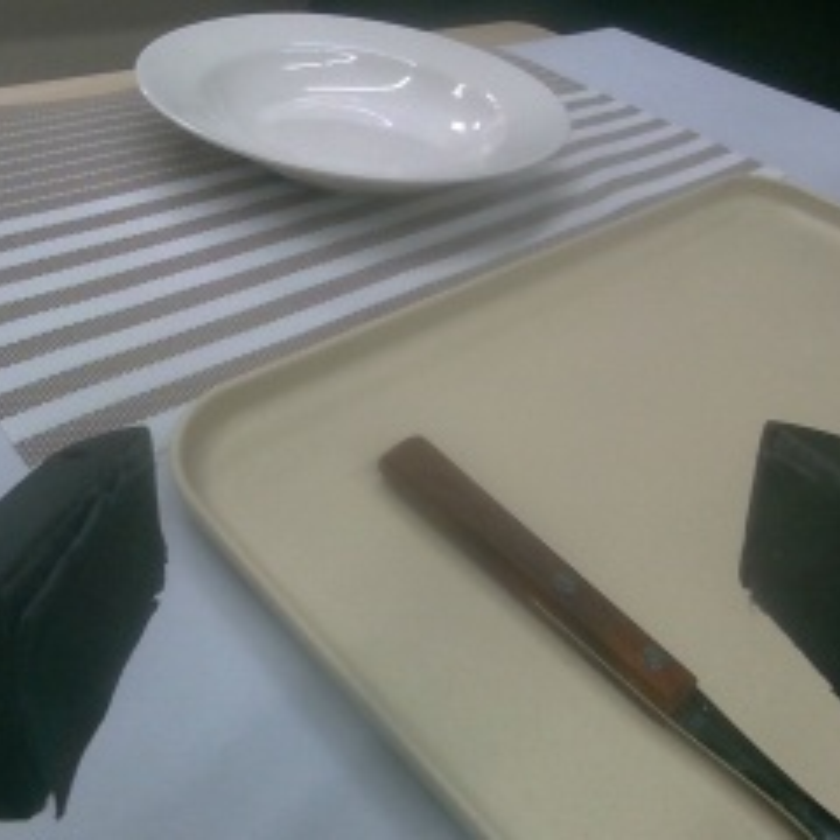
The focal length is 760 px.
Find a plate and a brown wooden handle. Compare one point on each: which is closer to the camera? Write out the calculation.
Plate: at (369, 106), depth ≈ 43.0 cm
Brown wooden handle: at (523, 565), depth ≈ 19.7 cm
Depths: 19.7 < 43.0
Closer to the camera: brown wooden handle
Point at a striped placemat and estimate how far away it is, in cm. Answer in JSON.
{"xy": [117, 267], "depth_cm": 29.4}
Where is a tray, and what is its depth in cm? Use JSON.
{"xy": [596, 372], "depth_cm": 27.9}
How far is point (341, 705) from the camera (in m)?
0.177
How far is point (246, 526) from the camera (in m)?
0.206
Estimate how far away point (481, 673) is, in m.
0.184
